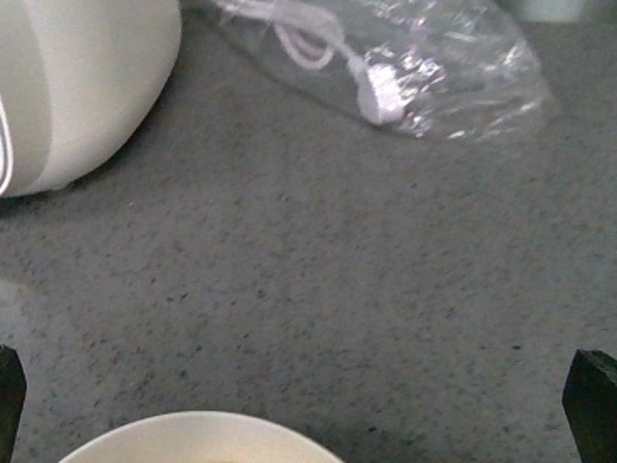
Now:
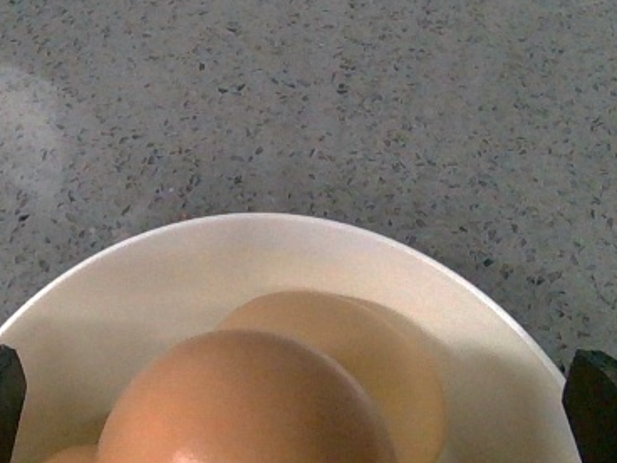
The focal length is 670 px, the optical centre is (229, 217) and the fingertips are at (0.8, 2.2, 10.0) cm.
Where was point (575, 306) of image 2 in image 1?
[435, 460]
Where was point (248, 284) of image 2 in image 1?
[191, 462]
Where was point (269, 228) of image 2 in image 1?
[204, 423]
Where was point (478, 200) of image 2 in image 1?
[364, 379]
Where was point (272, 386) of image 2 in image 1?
out of view
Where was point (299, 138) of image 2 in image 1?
[229, 336]
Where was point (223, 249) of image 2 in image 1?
[170, 439]
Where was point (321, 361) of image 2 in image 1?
out of view
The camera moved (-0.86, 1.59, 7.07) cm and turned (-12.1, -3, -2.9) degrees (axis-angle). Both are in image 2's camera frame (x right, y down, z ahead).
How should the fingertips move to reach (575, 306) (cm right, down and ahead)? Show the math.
Match in image 1: (435, 460)
Lens distortion: small
With the camera's turn undone = (435, 460) rotated by (12.1, 3, 2.9) degrees = (453, 322)
Parallax in x = 453 - 575 = -122 px
Pixels from centre = 453 - 229 = 224 px
Depth = (focal length · move right - pixels from centre · move ahead) / parallax = (670 · (-0.86) - 224 · 7.07) / (-122) = (-576.2 - 1583.68) / (-122) = -2159.88 / (-122) = 17.7 cm
Right of the camera = (x - centre x) · depth / focal length = (575 - 229) · 17.7 / 670 = 9.1 cm
Down from the camera = (y - centre y) · depth / focal length = (306 - 217) · 17.7 / 670 = 2.4 cm
From the fingertips = (right, down, depth) - fingertips = (9.1, 2.4, 17.7) - (0.8, 2.2, 10.0) = (8.3, 0.2, 7.7) cm
Between the fingers? no
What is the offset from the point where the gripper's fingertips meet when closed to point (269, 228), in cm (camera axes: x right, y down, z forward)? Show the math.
Match in image 1: (204, 423)
Lens distortion: small
With the camera's turn undone = (204, 423) rotated by (12.1, 3, 2.9) degrees = (233, 275)
Parallax in y = 275 - 228 = 47 px
Pixels from centre = 275 - 217 = 58 px
Depth = (focal length · move down - pixels from centre · move ahead) / parallax = (670 · 1.59 - 58 · 7.07) / 47 = (1065.3 - 410.06) / 47 = 655.24 / 47 = 13.9 cm
Right of the camera = (x - centre x) · depth / focal length = (269 - 229) · 13.9 / 670 = 0.8 cm
Down from the camera = (y - centre y) · depth / focal length = (228 - 217) · 13.9 / 670 = 0.2 cm
From the fingertips = (right, down, depth) - fingertips = (0.8, 0.2, 13.9) - (0.8, 2.2, 10.0) = (0.0, -2.0, 3.9) cm
Between the fingers? no
